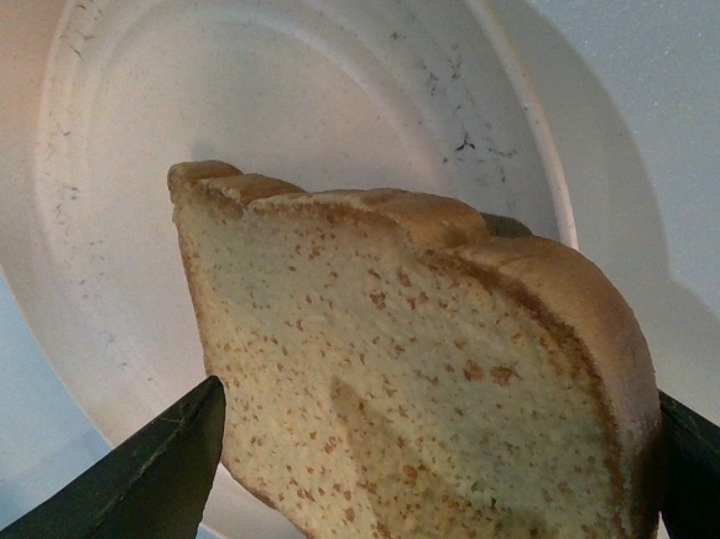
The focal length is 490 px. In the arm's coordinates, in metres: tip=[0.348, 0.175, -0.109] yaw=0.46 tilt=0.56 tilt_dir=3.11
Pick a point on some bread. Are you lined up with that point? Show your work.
Bread: at (411, 357)
Where the gripper would land: (426, 394)
Gap right in the image ~ -0.004 m
Gap up in the image ~ 0.007 m
Image right, in the arm's axes = (cos(yaw), sin(yaw)) = (cos(0.46), sin(0.46)) = (0.896, 0.444)
Image up, in the arm's axes = (-sin(yaw), cos(yaw)) = (-0.444, 0.896)
Move = gap right * image right + gap up * image up = -0.004 * (0.896, 0.444) + 0.007 * (-0.444, 0.896) = (-0.007, 0.004) m
Target = tip + move = (0.348, 0.175) + (-0.007, 0.004) = (0.341, 0.179) m
Length of the move = sqrt((-0.007)**2 + 0.004**2) = 0.008 m
Lined up (within 0.02 m)? 0.008 < 0.02, so yes
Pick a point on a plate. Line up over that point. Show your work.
Plate: at (301, 109)
Where the gripper would land: (426, 394)
Gap right in the image ~ -0.059 m
Gap up in the image ~ 0.059 m
Image right, in the arm's axes = (cos(yaw), sin(yaw)) = (cos(0.46), sin(0.46)) = (0.896, 0.444)
Image up, in the arm's axes = (-sin(yaw), cos(yaw)) = (-0.444, 0.896)
Move = gap right * image right + gap up * image up = -0.059 * (0.896, 0.444) + 0.059 * (-0.444, 0.896) = (-0.079, 0.027) m
Target = tip + move = (0.348, 0.175) + (-0.079, 0.027) = (0.269, 0.202) m
Length of the move = sqrt((-0.079)**2 + 0.027**2) = 0.083 m
Lined up before the move (within 0.02 m)? 0.083 >= 0.02, so no
